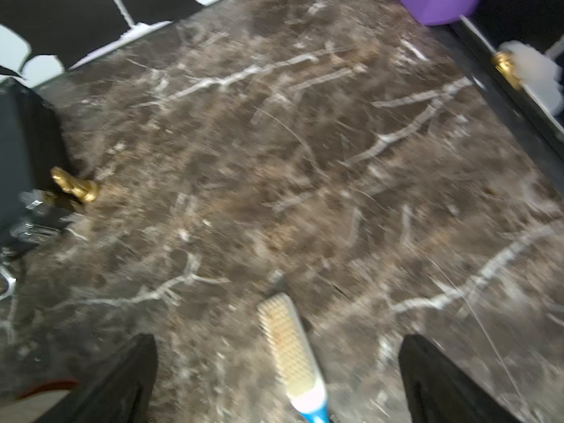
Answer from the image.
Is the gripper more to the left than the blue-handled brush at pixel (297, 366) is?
Yes.

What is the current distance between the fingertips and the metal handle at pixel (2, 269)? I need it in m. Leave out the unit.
0.40

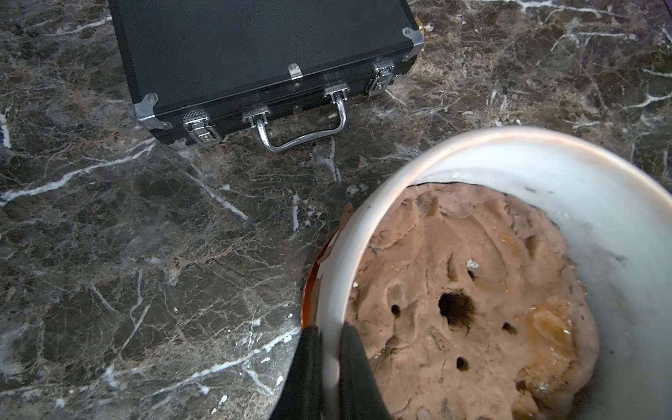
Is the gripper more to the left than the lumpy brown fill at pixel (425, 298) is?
Yes.

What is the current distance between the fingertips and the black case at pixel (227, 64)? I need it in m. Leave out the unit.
0.24

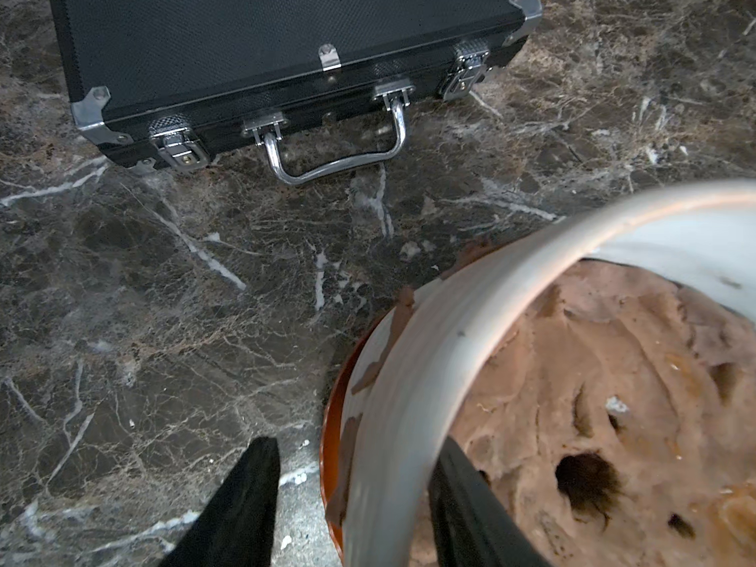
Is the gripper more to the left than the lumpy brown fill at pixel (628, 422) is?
Yes.

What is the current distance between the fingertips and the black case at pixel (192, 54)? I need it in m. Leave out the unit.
0.22

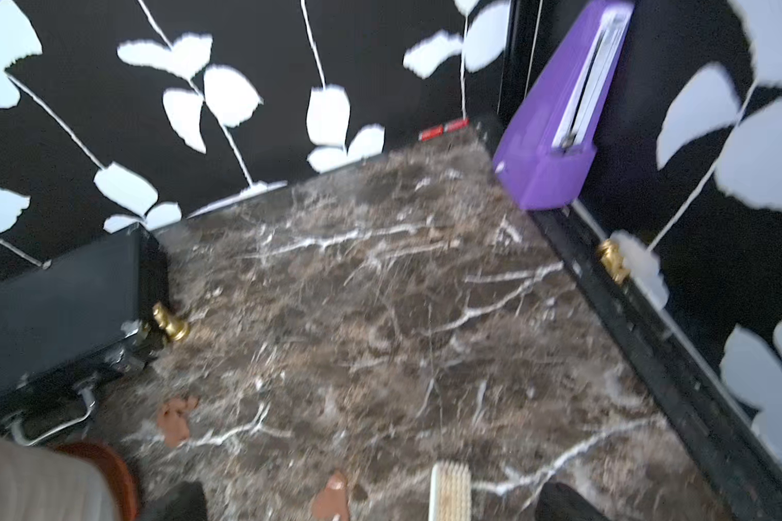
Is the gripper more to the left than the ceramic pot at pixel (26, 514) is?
No.

